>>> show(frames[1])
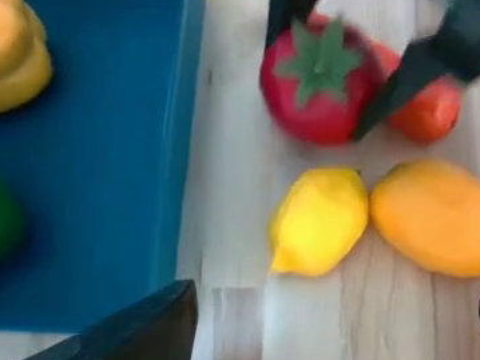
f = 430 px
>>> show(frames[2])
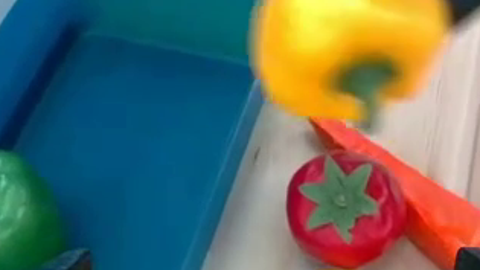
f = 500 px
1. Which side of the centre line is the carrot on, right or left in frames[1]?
right
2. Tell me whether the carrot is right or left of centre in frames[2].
right
